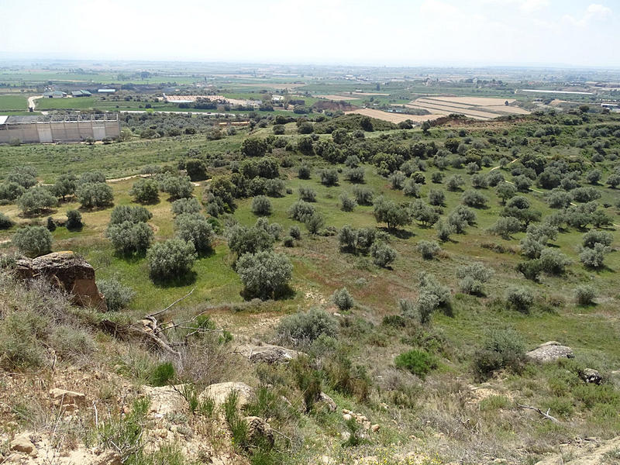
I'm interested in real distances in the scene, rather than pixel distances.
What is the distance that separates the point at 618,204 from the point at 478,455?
58.3m

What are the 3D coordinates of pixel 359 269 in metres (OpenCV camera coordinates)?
(4.20, 3.14, 29.97)

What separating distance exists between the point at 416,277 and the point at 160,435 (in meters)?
26.9

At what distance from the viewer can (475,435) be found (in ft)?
27.5

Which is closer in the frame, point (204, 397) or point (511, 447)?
point (204, 397)

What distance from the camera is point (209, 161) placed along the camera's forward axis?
190 feet

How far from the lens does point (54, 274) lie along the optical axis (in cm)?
1011

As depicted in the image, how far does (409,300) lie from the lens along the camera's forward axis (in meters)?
23.2

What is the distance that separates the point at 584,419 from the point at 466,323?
10910 millimetres

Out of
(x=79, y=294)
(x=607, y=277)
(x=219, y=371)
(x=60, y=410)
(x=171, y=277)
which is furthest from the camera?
(x=607, y=277)

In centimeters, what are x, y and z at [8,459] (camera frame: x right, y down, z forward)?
(-326, 245, 379)

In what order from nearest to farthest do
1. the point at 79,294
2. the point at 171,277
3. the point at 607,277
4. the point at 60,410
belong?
the point at 60,410
the point at 79,294
the point at 171,277
the point at 607,277

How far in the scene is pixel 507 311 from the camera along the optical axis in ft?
74.8

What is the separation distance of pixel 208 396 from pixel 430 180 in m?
59.3

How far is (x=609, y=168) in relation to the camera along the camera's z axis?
207ft

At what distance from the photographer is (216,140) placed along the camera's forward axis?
78.9 metres

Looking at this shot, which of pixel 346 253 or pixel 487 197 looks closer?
pixel 346 253

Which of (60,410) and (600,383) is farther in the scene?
(600,383)

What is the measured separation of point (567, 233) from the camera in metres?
41.8

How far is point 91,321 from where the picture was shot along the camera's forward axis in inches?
336

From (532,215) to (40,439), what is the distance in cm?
5097

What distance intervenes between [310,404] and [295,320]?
8193mm

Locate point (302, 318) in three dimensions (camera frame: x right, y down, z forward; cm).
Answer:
(-35, 408, 1661)
